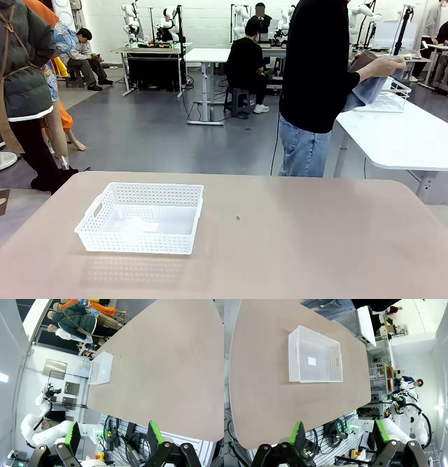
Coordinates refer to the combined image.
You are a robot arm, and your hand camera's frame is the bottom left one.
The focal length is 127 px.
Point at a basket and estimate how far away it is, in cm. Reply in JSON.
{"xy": [102, 369], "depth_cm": 101.2}
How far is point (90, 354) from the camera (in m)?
3.67
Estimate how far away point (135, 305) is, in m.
2.51
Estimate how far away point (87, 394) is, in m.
4.47
